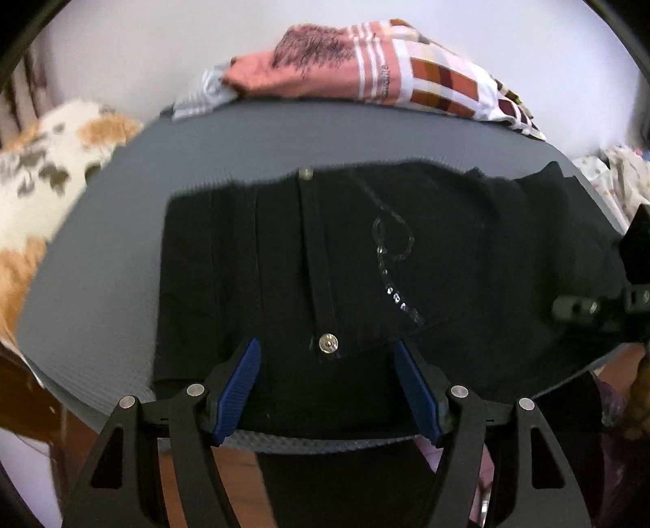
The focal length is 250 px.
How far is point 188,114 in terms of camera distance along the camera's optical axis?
0.386 m

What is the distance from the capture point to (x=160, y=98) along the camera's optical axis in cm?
44.0

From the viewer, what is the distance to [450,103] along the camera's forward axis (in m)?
0.367

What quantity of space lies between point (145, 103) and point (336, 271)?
76.3 centimetres

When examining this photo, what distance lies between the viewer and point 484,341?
12.9 cm

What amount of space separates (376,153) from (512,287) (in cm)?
22.1

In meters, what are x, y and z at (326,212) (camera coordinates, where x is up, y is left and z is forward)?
(0.040, 0.000, 0.158)

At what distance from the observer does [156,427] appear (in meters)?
0.057

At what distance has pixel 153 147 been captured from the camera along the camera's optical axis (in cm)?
31.7

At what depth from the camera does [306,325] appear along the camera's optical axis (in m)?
0.126

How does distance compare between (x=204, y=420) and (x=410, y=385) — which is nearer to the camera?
(x=204, y=420)

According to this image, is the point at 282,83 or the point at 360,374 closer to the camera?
the point at 360,374

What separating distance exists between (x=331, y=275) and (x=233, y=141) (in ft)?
0.931

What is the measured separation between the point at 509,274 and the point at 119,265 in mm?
336

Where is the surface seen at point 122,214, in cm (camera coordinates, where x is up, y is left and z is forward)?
(7.1, 24.3, 22.0)

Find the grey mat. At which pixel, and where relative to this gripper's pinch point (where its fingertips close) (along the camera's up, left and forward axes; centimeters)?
(121, 252), offset (5.6, 20.4, 5.7)

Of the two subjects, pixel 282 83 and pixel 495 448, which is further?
pixel 282 83

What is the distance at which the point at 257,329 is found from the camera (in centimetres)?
12.3
